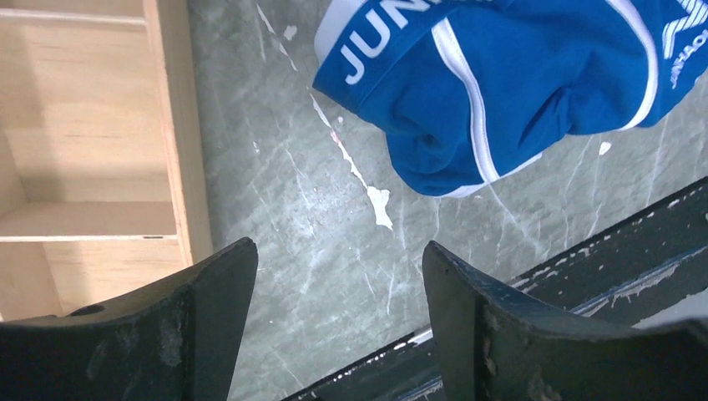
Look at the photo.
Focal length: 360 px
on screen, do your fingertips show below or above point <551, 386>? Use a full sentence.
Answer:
In the frame, the fingertips are above point <551, 386>.
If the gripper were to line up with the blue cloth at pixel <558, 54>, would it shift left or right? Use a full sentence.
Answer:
The side of the gripper that the blue cloth at pixel <558, 54> is on is the right.
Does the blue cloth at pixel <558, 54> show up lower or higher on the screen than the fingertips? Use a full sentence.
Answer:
In the image, the blue cloth at pixel <558, 54> appears higher than the fingertips.
